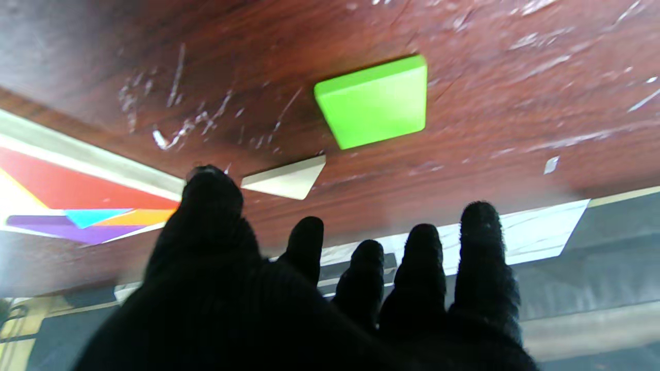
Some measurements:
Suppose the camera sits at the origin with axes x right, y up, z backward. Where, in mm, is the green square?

[19, 39, -133]

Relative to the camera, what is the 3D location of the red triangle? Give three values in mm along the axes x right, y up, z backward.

[-157, -4, -163]

